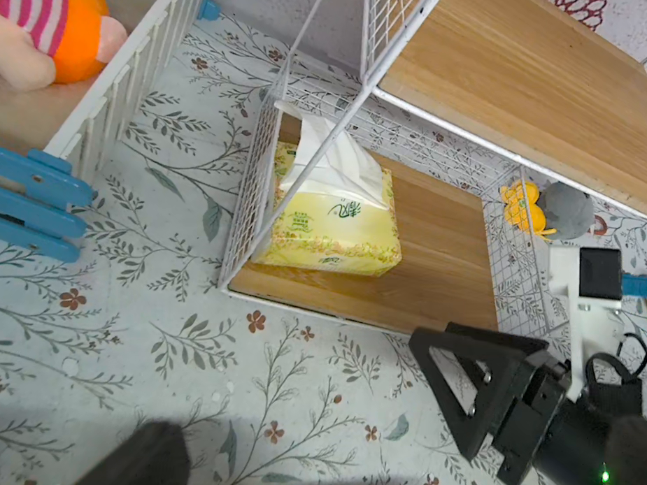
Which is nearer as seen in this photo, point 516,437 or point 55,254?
point 516,437

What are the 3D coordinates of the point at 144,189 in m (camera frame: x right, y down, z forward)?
(-0.142, -0.045, 0.418)

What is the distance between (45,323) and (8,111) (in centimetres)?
12.9

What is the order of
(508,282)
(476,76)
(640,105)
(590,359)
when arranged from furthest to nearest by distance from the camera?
(508,282), (640,105), (590,359), (476,76)

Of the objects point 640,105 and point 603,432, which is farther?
point 640,105

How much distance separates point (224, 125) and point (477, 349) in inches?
12.49

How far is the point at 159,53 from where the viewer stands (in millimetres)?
423

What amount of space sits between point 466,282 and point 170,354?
289 millimetres

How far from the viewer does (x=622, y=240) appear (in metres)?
0.712

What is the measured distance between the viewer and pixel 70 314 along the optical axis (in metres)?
0.358

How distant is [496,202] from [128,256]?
432mm

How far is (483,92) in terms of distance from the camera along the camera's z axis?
0.245 m

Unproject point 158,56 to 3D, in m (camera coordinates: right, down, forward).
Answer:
(-0.137, -0.151, 0.419)

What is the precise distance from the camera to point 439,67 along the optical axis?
0.237 meters

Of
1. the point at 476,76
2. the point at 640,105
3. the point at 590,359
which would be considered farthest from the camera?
the point at 640,105

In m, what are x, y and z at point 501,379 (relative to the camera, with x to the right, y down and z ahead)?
(0.109, 0.078, 0.282)

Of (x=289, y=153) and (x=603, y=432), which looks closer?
(x=603, y=432)

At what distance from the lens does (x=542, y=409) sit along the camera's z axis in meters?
0.269

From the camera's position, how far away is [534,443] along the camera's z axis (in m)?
0.271

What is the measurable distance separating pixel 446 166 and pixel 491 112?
1.155ft

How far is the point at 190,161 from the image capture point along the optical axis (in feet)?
1.473

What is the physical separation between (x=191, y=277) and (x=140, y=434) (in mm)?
312

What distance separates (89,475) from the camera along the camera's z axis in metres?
0.087
